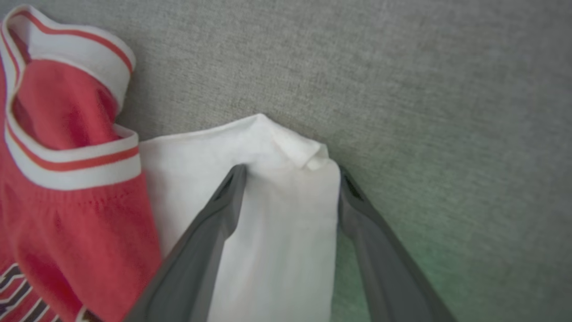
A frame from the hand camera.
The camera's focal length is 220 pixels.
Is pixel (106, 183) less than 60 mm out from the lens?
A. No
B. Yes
A
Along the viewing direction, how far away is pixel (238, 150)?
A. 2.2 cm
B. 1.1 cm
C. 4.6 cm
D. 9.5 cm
D
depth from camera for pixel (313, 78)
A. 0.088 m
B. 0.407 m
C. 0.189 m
A
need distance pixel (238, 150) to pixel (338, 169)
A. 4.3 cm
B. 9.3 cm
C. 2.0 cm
A
